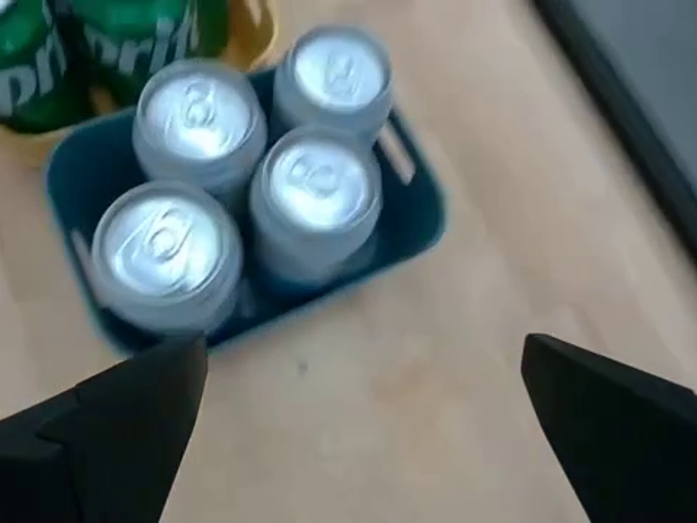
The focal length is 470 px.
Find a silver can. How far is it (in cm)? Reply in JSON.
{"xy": [198, 128], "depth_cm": 21.6}
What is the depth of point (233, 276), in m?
0.214
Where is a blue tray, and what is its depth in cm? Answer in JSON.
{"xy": [92, 172], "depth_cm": 26.6}
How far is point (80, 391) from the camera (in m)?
0.073
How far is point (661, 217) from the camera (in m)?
0.398
